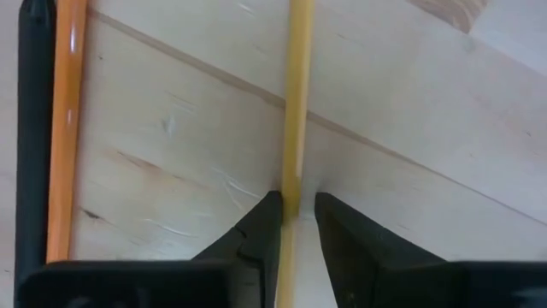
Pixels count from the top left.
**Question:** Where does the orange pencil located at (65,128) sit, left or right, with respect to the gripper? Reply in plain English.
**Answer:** Compared with the jaws, the orange pencil located at (65,128) is off to the left.

